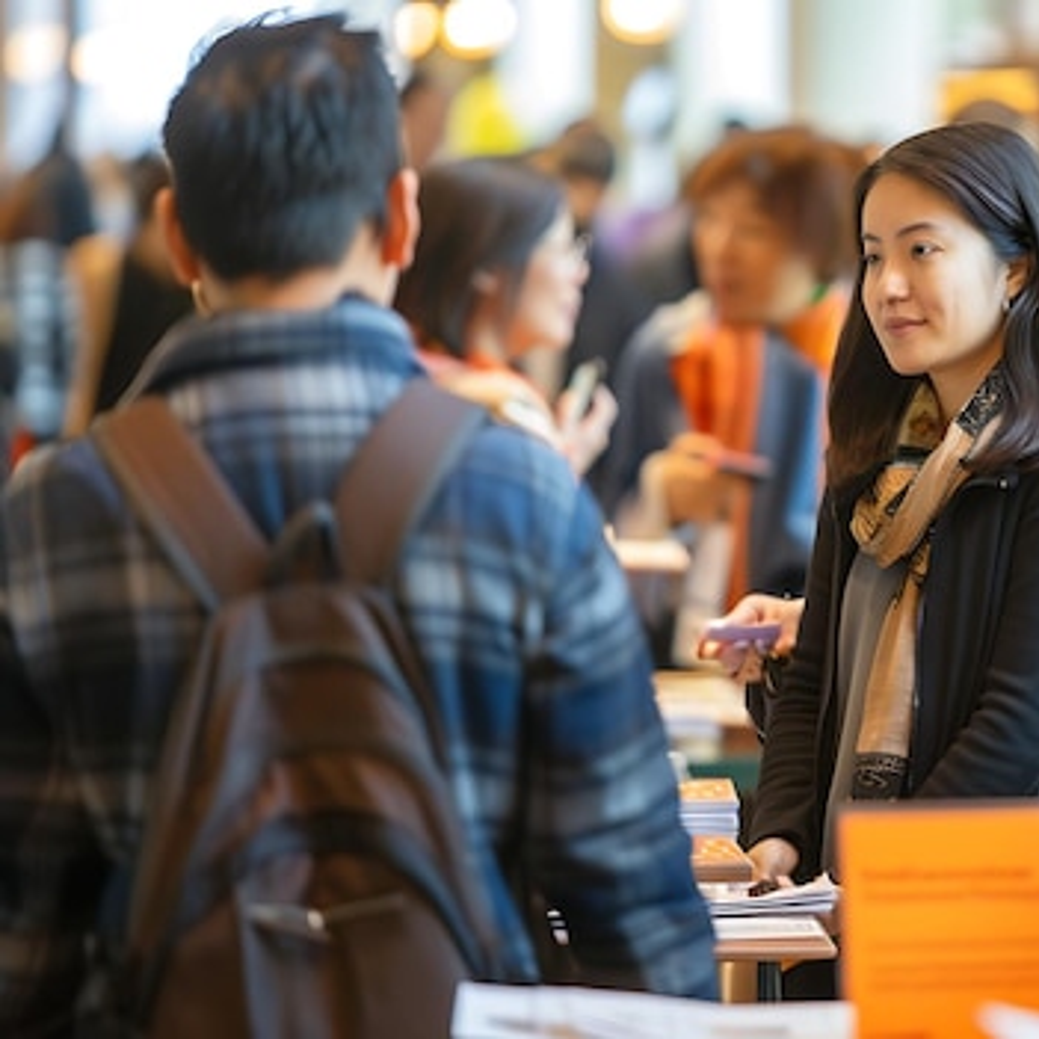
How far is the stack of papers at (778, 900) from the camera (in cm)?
584.2
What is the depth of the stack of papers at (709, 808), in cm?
673.6
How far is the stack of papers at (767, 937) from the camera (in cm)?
564.4
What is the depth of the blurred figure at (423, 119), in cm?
1456.5
